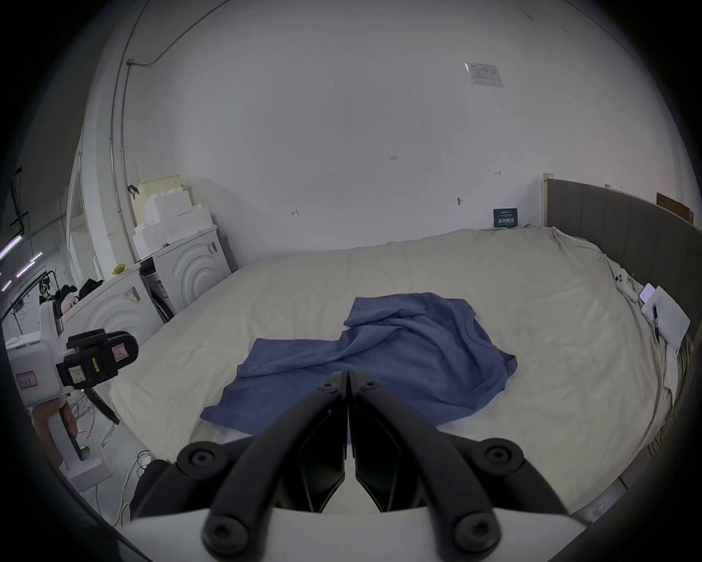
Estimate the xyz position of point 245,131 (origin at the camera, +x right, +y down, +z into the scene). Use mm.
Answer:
(-689, -973, 1006)

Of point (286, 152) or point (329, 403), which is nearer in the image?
point (329, 403)

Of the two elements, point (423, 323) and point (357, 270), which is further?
point (357, 270)

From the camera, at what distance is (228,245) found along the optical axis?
1420 millimetres

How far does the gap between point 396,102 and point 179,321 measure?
5.037 ft

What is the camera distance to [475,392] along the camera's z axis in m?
0.259

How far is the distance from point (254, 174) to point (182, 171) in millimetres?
791

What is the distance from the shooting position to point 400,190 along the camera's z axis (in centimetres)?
106.0

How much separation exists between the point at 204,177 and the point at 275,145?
66.7cm

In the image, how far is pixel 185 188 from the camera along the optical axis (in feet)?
4.110

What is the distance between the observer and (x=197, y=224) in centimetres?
112.4

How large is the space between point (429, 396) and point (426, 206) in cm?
102.9

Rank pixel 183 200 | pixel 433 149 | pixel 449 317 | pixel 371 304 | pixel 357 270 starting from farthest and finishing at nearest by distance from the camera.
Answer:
pixel 183 200, pixel 433 149, pixel 357 270, pixel 371 304, pixel 449 317

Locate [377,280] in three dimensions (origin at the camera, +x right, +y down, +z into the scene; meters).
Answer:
(0.091, -0.003, 0.709)

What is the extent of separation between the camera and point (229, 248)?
4.695ft

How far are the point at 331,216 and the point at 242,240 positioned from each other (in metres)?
0.714

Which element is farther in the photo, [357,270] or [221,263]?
[221,263]

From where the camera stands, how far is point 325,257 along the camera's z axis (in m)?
1.072

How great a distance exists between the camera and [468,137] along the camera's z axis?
844 millimetres

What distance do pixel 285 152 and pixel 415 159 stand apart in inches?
29.60

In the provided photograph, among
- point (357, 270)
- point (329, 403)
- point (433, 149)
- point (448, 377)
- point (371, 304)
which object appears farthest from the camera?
point (433, 149)

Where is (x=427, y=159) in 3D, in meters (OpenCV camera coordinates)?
(0.410, -0.658, 0.955)

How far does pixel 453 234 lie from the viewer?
1.021m
